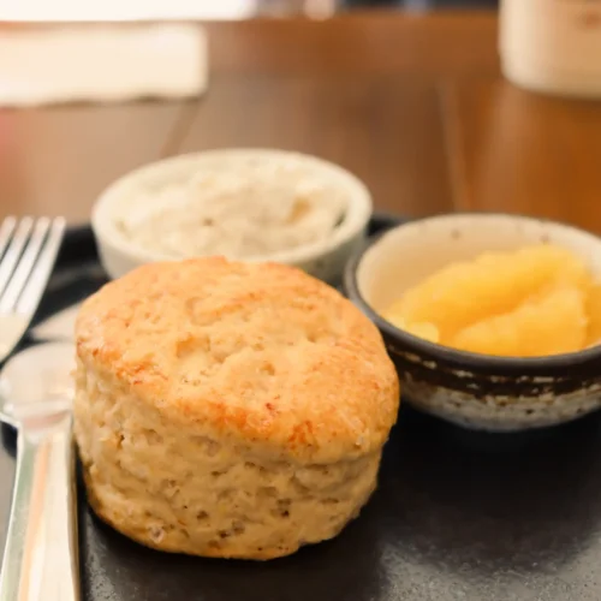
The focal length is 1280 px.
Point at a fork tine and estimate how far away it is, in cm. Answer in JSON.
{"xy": [41, 269], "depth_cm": 33.8}
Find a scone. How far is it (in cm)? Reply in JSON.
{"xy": [228, 406], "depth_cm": 24.5}
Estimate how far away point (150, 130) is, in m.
0.466
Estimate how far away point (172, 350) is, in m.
0.259
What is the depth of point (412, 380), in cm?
28.1
